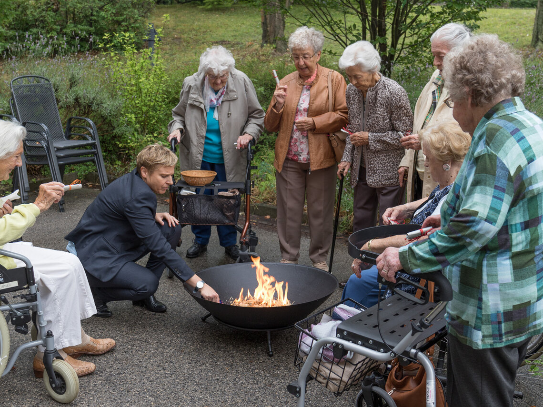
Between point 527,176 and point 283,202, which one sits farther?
point 283,202

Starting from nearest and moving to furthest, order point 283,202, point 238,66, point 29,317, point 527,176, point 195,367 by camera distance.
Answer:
point 527,176
point 29,317
point 195,367
point 283,202
point 238,66

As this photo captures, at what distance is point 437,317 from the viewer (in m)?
2.38

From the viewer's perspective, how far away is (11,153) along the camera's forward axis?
288 centimetres

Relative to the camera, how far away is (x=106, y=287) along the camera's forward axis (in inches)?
141

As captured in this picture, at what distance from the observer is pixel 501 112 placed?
69.9 inches

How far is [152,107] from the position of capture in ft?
25.3

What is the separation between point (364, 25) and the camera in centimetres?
728

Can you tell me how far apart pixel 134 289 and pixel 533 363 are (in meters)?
2.39

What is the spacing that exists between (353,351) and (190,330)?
73.7 inches

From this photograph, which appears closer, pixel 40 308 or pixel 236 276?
pixel 40 308

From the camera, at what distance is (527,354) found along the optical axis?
291 centimetres

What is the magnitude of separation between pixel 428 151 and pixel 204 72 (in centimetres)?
242

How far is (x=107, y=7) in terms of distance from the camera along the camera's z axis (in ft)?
50.2

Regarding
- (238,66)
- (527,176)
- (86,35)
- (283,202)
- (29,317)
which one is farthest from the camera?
(86,35)

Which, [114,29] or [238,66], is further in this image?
[114,29]

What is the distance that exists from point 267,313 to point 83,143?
4411 millimetres

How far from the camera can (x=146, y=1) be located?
16.5 meters

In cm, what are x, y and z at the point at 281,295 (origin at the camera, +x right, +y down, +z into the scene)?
(7, 63, 365)

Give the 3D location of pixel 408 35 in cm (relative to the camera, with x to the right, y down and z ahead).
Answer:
(182, -223, 716)

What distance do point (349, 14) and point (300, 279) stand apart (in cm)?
474

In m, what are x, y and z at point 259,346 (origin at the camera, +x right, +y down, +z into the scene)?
(-0.08, 0.94, 3.52)

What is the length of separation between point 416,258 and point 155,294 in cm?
287
